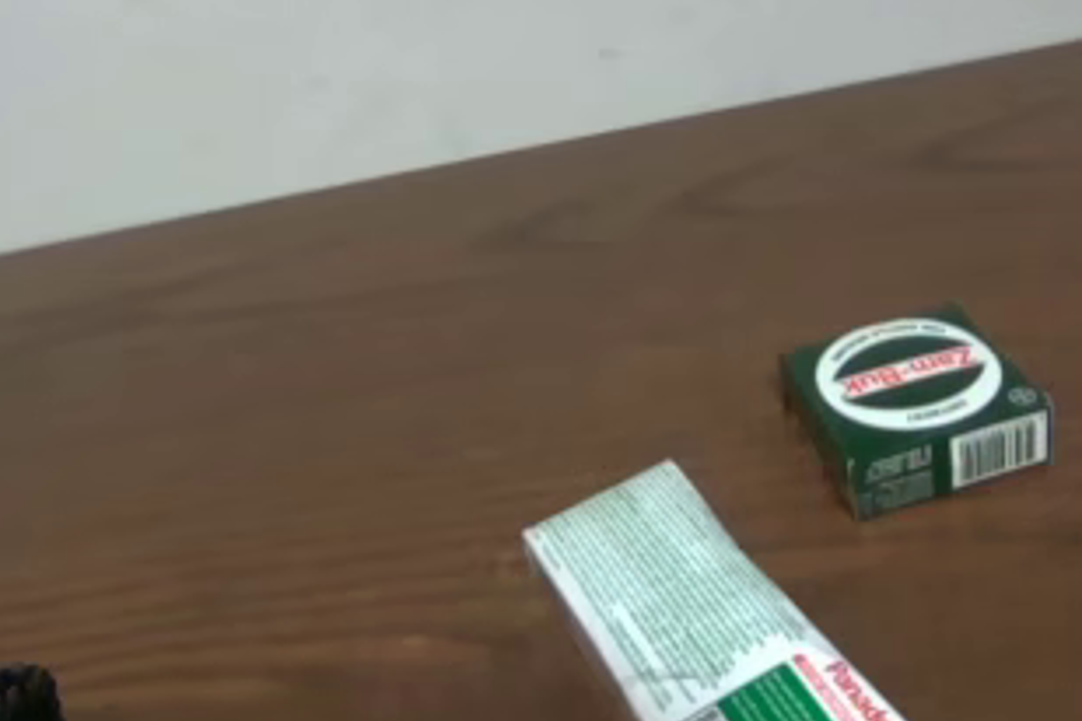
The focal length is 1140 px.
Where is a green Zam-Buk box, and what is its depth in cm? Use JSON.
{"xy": [926, 414], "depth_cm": 33.5}
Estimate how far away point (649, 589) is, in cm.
29.0
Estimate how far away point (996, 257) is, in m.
0.441
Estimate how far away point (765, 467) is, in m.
0.367
